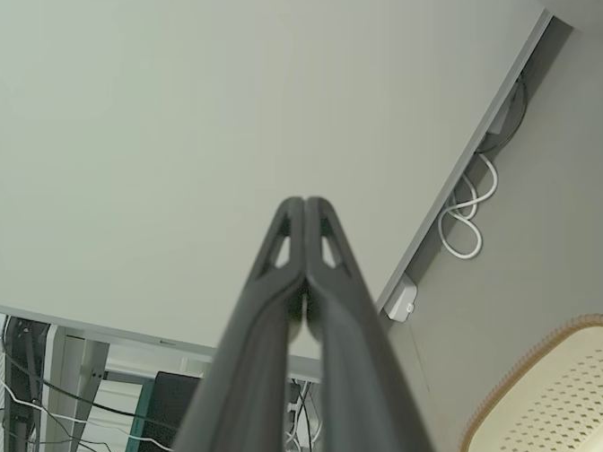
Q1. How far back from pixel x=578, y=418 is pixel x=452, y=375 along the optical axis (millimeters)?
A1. 319 millimetres

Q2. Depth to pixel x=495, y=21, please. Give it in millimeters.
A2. 671 millimetres

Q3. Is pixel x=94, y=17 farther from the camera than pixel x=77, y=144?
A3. No

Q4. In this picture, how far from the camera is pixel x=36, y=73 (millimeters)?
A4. 665 millimetres

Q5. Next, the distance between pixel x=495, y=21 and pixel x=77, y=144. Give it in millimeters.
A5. 725 millimetres

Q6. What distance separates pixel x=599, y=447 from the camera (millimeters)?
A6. 511 millimetres

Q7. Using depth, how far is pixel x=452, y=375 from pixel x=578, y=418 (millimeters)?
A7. 326 millimetres

